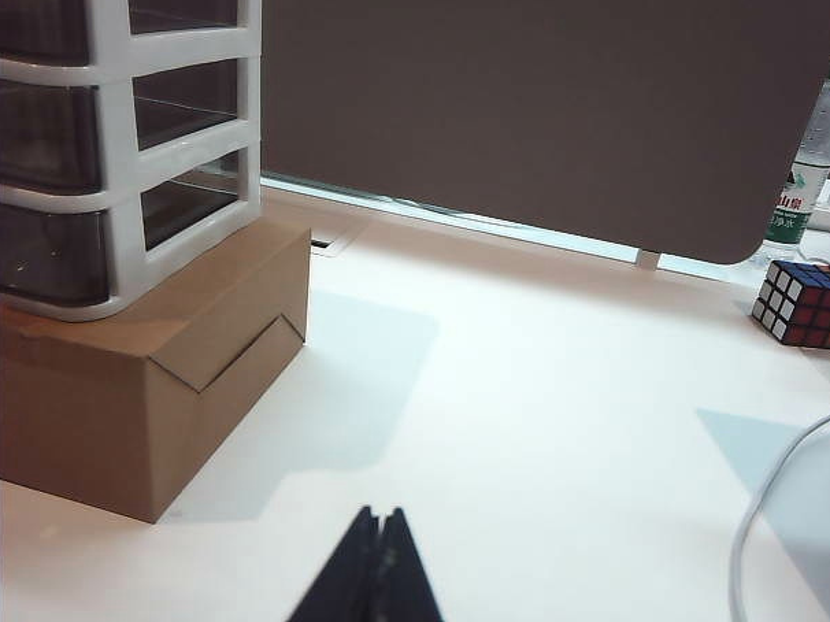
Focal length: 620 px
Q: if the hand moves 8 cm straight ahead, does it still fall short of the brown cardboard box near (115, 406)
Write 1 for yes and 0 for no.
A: 1
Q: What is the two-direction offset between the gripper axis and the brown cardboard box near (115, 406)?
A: left 13.0 cm / down 9.5 cm
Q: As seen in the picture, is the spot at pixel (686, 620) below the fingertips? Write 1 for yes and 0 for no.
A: 1
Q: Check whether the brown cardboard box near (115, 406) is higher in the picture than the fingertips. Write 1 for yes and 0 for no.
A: 1
